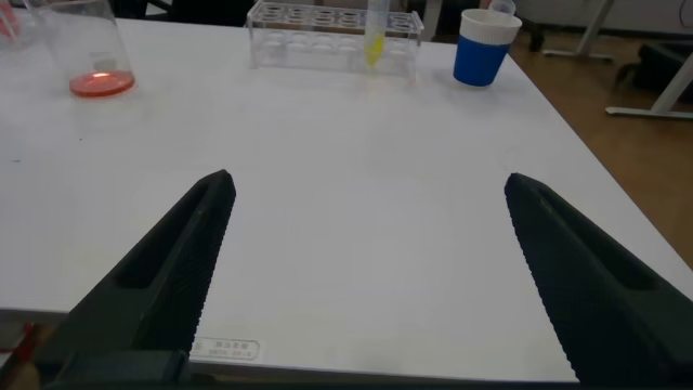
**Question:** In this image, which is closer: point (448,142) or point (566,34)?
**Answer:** Point (448,142)

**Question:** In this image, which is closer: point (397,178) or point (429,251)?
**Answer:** Point (429,251)

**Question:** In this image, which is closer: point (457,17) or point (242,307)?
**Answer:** Point (242,307)

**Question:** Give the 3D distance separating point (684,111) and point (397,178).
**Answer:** 276.2 cm

